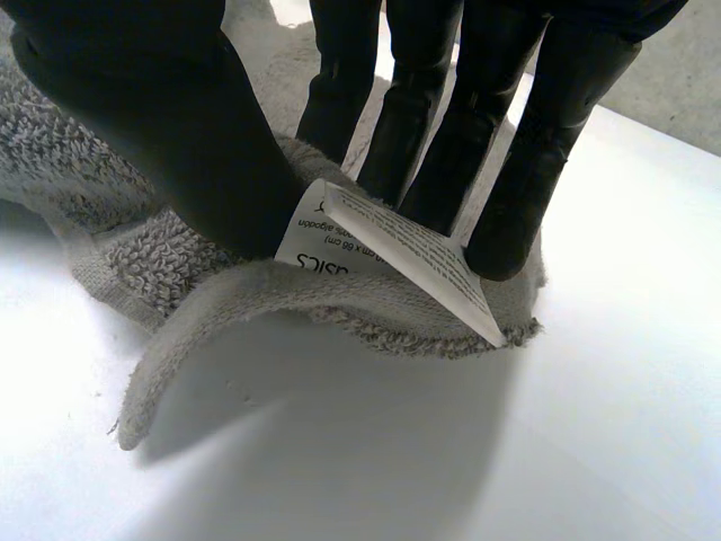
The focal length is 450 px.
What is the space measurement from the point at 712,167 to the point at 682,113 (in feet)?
0.257

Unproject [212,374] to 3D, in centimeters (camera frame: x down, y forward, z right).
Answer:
(5.4, 22.4, -7.3)

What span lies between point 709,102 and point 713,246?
22.1cm

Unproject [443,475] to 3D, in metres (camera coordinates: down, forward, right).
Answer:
(0.103, 0.219, 0.043)

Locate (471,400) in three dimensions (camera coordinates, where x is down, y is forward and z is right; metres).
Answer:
(0.073, 0.243, 0.063)

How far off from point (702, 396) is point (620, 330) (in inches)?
2.39

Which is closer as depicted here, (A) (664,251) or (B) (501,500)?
(B) (501,500)

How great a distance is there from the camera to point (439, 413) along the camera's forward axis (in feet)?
0.769

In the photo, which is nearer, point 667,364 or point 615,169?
point 667,364

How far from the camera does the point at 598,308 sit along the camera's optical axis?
315 millimetres

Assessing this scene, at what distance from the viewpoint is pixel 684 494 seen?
0.793 ft

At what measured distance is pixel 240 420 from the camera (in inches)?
8.43

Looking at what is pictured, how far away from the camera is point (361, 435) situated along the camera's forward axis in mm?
219

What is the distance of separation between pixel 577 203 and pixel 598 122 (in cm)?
18.0

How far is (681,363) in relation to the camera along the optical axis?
29.6 centimetres

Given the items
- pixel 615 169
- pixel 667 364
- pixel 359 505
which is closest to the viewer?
pixel 359 505

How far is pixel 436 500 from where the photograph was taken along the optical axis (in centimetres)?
21.2

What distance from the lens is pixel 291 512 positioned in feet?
0.637

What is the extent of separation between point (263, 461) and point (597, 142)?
0.469 m

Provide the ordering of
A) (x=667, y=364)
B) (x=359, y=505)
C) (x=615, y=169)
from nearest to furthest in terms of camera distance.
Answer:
(x=359, y=505), (x=667, y=364), (x=615, y=169)

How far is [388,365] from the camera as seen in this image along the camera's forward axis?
0.806 feet

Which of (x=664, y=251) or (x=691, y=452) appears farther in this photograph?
(x=664, y=251)

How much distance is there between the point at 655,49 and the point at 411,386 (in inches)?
20.36
